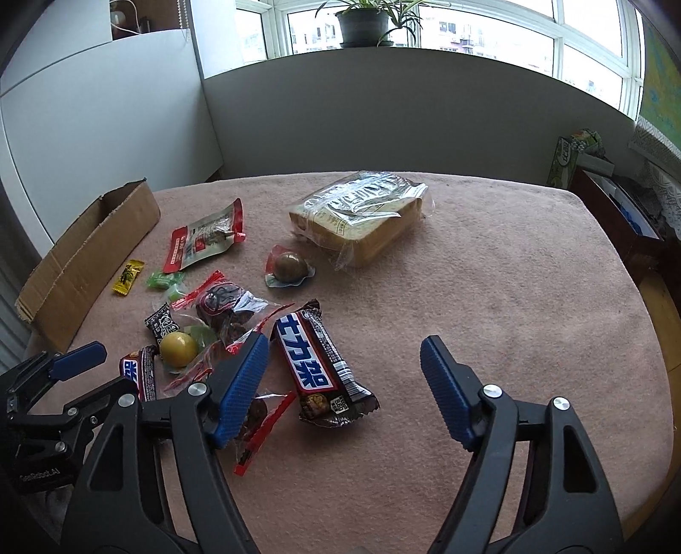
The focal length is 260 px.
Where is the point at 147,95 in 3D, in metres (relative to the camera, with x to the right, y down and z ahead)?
(-0.477, -0.426, 0.401)

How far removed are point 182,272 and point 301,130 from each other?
616 millimetres

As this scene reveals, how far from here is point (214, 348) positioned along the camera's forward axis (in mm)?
158

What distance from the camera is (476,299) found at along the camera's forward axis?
17.5 cm

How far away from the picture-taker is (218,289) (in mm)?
169

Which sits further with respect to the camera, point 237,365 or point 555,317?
point 555,317

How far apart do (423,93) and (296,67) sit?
347mm

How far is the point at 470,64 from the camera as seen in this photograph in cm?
46.6

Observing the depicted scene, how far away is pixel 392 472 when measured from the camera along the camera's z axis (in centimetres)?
10.3

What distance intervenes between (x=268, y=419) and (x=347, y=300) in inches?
4.00

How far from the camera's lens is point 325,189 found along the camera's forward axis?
0.230 meters

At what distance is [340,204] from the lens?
8.08 inches

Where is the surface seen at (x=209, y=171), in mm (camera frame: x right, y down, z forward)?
(-426, -314, 727)

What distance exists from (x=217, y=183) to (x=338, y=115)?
17.63 inches

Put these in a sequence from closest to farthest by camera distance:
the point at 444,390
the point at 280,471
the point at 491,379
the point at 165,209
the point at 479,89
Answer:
the point at 444,390 < the point at 280,471 < the point at 491,379 < the point at 165,209 < the point at 479,89

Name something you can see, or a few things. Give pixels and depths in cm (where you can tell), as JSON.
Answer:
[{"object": "grey partition", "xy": [382, 128], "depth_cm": 65.2}, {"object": "bagged bread loaf", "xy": [362, 213], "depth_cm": 19.6}, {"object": "green carton", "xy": [566, 164]}]

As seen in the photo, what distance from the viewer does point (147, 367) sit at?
13.8cm

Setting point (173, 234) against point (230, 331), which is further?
point (173, 234)
